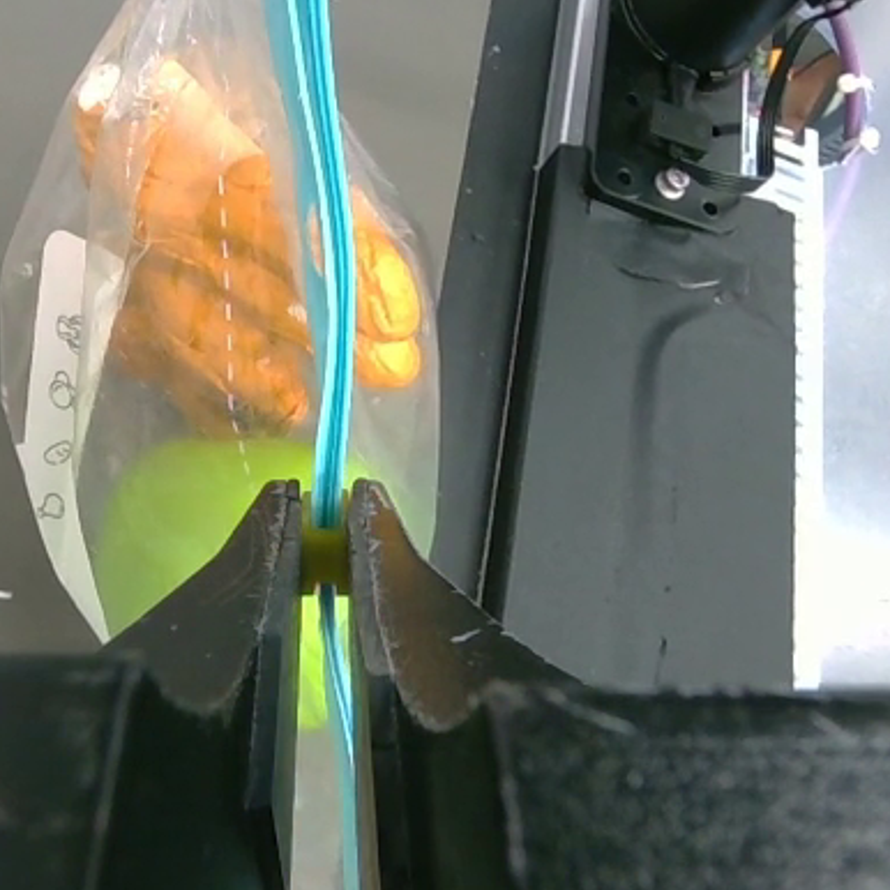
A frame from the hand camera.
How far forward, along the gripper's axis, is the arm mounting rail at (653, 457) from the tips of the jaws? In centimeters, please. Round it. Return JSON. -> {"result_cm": 12}
